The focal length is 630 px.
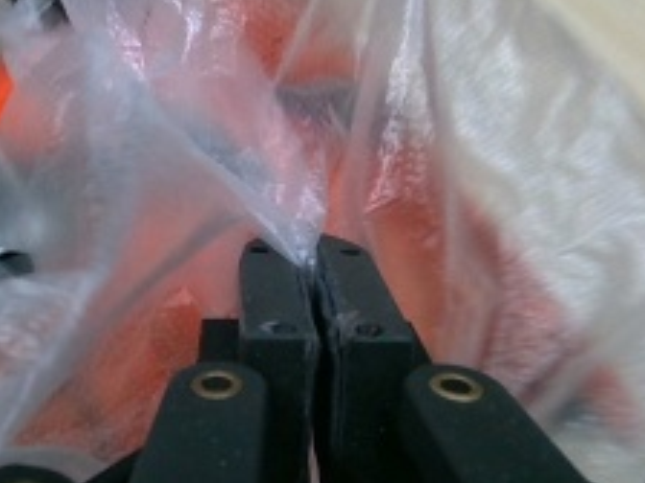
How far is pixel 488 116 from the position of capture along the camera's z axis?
0.213 meters

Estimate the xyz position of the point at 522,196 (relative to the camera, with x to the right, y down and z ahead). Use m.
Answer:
(0.060, -0.014, 0.200)

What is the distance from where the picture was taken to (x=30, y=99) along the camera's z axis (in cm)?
15.7

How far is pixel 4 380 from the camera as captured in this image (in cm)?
12.3

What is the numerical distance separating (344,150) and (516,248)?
57mm

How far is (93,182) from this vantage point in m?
0.149

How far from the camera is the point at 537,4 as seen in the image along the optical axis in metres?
0.259

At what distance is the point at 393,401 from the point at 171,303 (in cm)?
6.8

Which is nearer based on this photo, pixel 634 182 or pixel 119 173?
pixel 119 173

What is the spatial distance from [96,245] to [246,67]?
68 mm

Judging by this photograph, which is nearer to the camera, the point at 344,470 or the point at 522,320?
the point at 344,470

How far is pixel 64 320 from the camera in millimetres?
131

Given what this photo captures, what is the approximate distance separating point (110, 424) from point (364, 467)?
6.5cm

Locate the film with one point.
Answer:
(303,251)

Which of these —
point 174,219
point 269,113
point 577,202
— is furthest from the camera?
point 577,202

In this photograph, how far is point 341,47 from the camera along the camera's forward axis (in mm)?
190

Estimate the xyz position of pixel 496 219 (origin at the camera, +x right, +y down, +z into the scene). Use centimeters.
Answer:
(5.0, -0.6, 19.2)

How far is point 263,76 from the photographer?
0.577 ft
